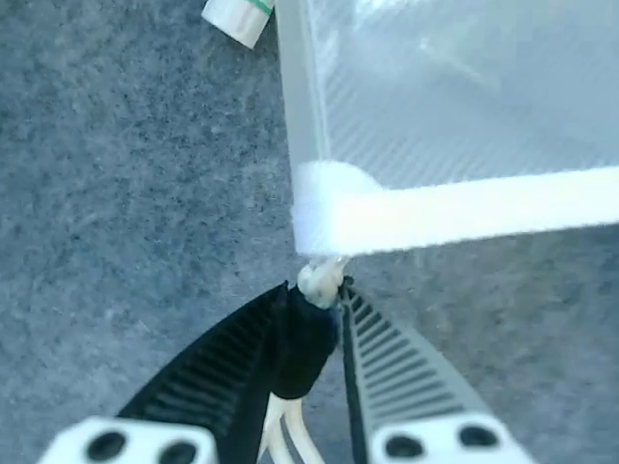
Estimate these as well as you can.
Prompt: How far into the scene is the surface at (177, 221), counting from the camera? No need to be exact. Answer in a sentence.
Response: The surface at (177, 221) is at a depth of 20 centimetres.

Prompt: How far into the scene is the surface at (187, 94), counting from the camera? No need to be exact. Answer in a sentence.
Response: The surface at (187, 94) is at a depth of 19 centimetres.

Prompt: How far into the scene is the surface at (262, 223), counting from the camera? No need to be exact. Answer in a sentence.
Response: The surface at (262, 223) is at a depth of 19 centimetres.

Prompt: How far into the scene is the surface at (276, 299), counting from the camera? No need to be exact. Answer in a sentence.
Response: The surface at (276, 299) is at a depth of 13 centimetres.

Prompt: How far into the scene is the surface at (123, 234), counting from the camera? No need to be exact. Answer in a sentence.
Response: The surface at (123, 234) is at a depth of 20 centimetres.

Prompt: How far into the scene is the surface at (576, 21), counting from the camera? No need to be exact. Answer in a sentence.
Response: The surface at (576, 21) is at a depth of 17 centimetres.

